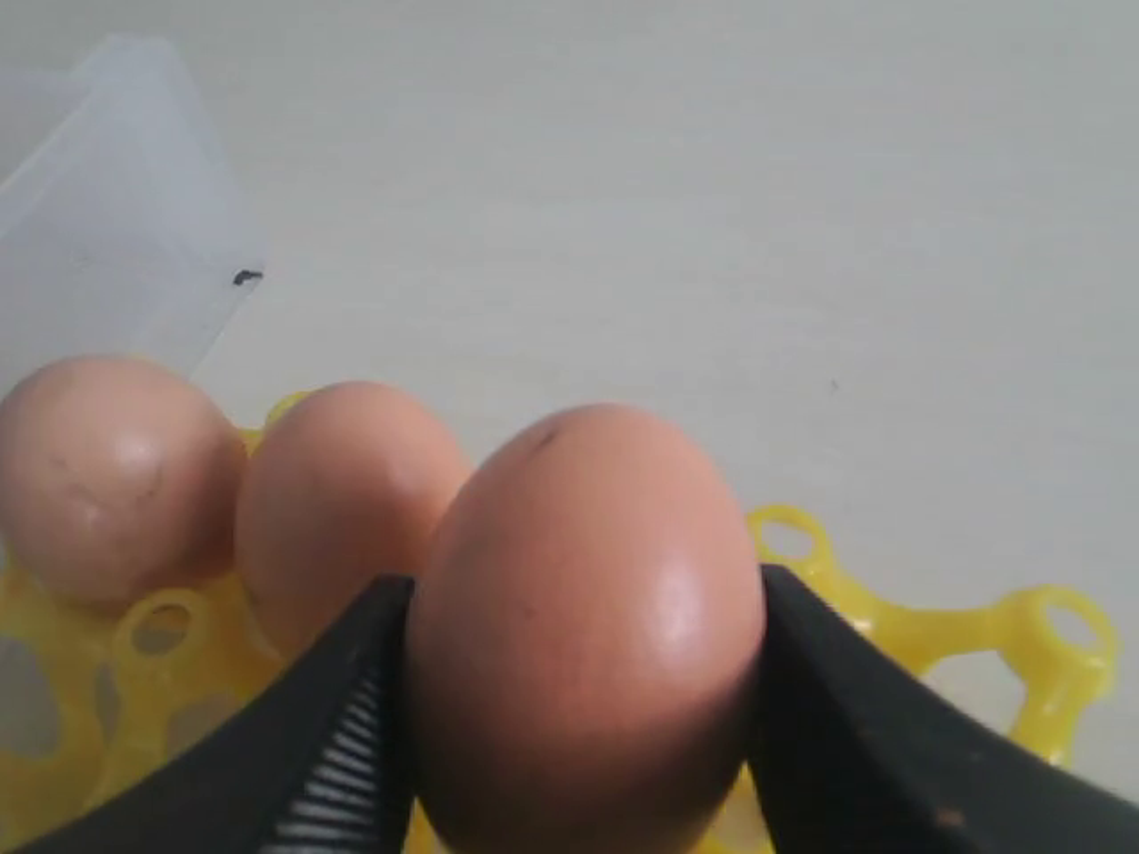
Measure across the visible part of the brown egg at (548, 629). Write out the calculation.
True span ≈ 4.0 cm
Edges: (408, 629), (762, 629)
Span in pixels = 762 - 408 = 354 px
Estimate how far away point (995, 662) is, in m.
0.186
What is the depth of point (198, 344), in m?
0.242
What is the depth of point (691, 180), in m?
0.282
